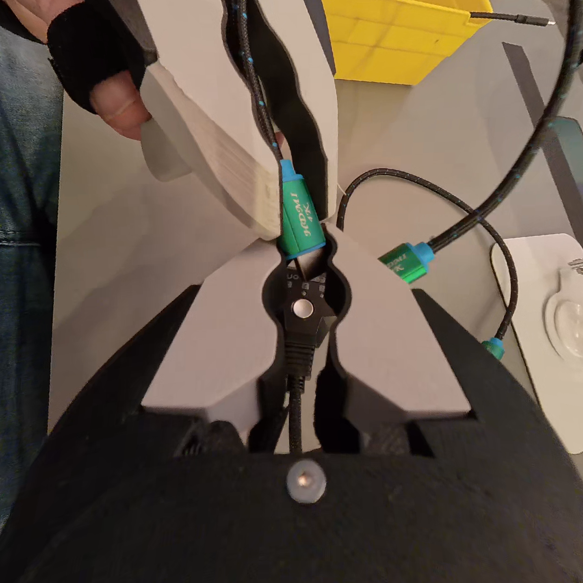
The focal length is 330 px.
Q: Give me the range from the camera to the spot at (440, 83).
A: 39.4 centimeters
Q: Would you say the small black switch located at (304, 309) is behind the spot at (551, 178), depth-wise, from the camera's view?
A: no
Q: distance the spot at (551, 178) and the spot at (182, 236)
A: 49.6 centimeters
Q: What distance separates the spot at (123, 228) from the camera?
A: 24.5 centimeters
